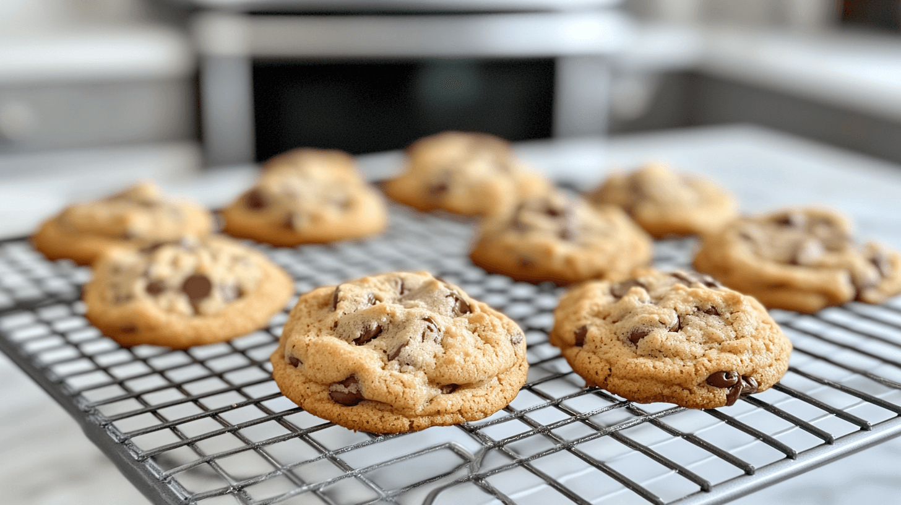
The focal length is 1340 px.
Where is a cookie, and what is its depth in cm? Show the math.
Position in the image: (399, 354)
Endpoints: (275, 351), (525, 358)
Span in the image = √((525 - 275)² + (358 - 351)²) = 250 px
True span ≈ 7.8 cm
Depth = focal length × true span / span in the image = 1340 × 7.8 / 250 = 41.8 cm
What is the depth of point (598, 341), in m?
0.438
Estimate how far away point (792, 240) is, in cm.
52.7
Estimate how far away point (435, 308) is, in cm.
43.2
